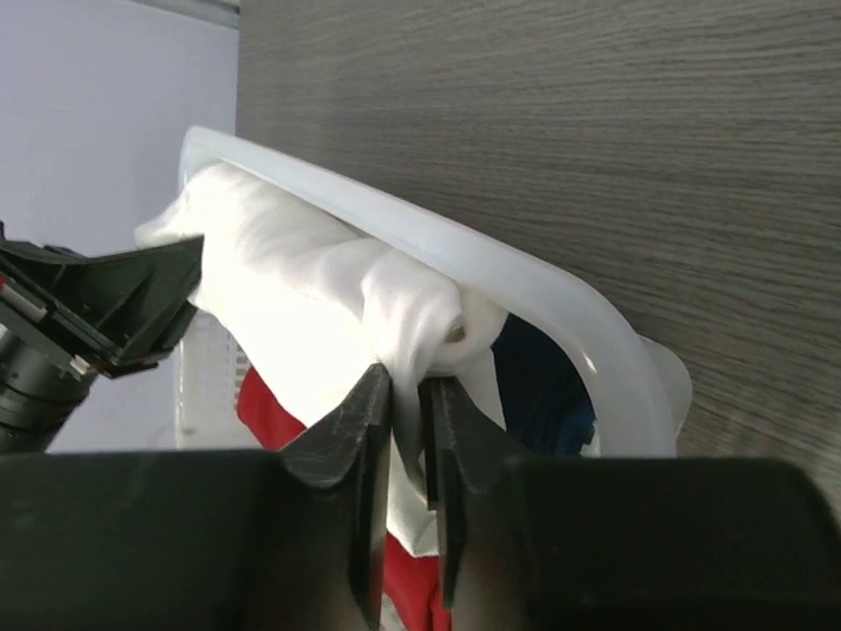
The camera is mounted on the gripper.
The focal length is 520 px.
Euclidean distance, fingertips → the white cloth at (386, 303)? Tell me briefly. The white cloth is 2.6 cm away.
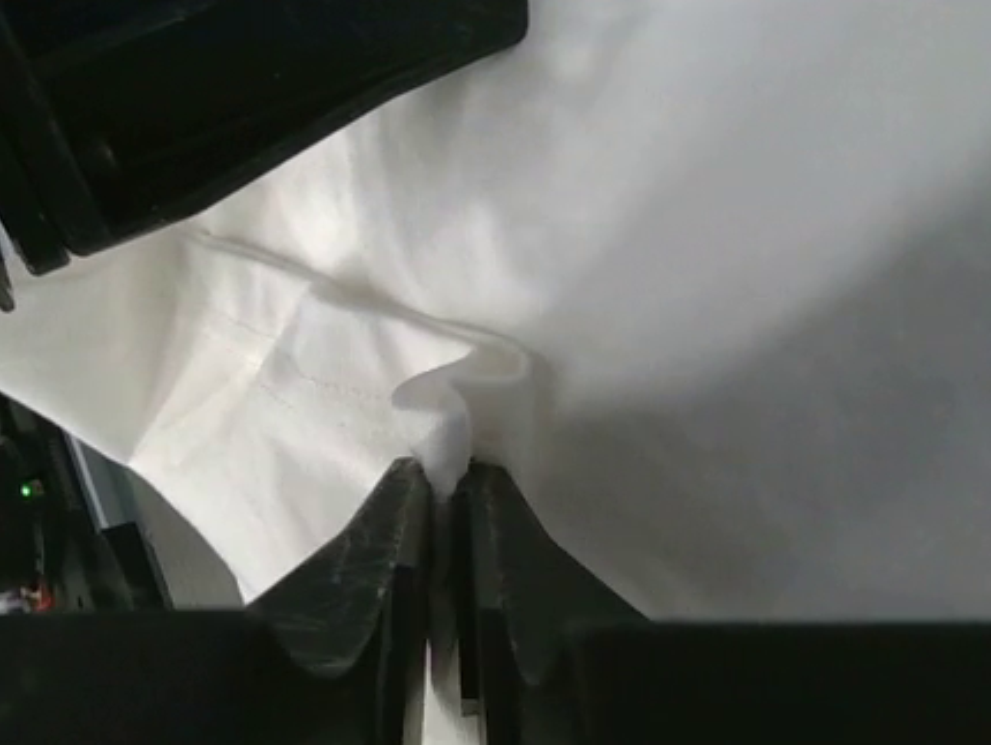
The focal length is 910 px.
Euclidean distance, fingertips → the white cloth at (812, 231)? Tell me briefly. The white cloth at (812, 231) is 6.8 cm away.
